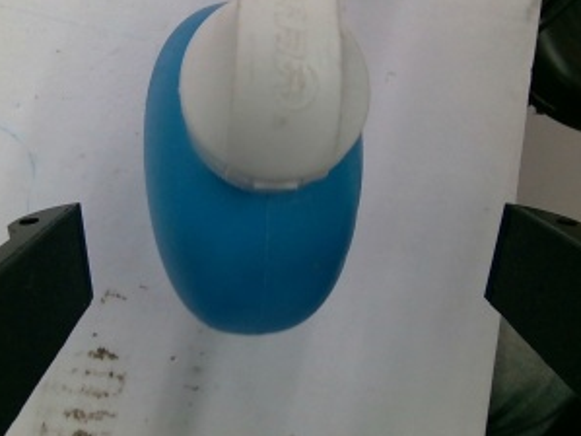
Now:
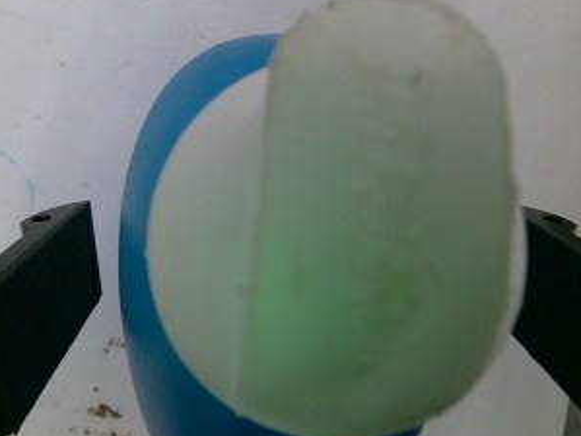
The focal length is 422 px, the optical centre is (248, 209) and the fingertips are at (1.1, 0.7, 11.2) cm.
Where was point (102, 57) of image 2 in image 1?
[93, 45]
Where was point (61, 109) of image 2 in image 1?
[57, 91]
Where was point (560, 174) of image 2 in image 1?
[487, 142]
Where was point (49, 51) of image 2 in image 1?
[45, 39]
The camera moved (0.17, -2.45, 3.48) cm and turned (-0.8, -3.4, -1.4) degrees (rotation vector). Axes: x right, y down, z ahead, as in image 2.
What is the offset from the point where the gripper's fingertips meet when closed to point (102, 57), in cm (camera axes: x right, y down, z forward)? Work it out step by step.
Same point in image 1: (93, 45)
Lens distortion: small
Without the rotation = (93, 45) rotated by (0.8, 3.4, 1.4) degrees = (124, 38)
Parallax in x = 124 - 102 = 22 px
Pixels from centre = 124 - 248 = -124 px
Depth = (focal length × move right - pixels from centre × move ahead) / parallax = (422 × 0.17 - (-124) × 3.48) / 22 = (71.74 - (-431.52)) / 22 = 503.26 / 22 = 22.9 cm
Right of the camera = (x - centre x) × depth / focal length = (102 - 248) × 22.9 / 422 = -7.9 cm
Down from the camera = (y - centre y) × depth / focal length = (57 - 209) × 22.9 / 422 = -8.2 cm
Offset = (right, down, depth) - fingertips = (-7.9, -8.2, 22.9) - (1.1, 0.7, 11.2) = (-9.0, -8.9, 11.7) cm
Between the fingers? no
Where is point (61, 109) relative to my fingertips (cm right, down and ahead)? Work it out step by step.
Same point in image 1: (57, 91)
Lens distortion: small
Without the rotation = (57, 91) rotated by (0.8, 3.4, 1.4) degrees = (89, 83)
Parallax in x = 89 - 61 = 28 px
Pixels from centre = 89 - 248 = -159 px
Depth = (focal length × move right - pixels from centre × move ahead) / parallax = (422 × 0.17 - (-159) × 3.48) / 28 = (71.74 - (-553.32)) / 28 = 625.06 / 28 = 22.3 cm
Right of the camera = (x - centre x) × depth / focal length = (61 - 248) × 22.3 / 422 = -9.9 cm
Down from the camera = (y - centre y) × depth / focal length = (109 - 209) × 22.3 / 422 = -5.3 cm
Offset = (right, down, depth) - fingertips = (-9.9, -5.3, 22.3) - (1.1, 0.7, 11.2) = (-11.0, -6.0, 11.1) cm
Between the fingers? no
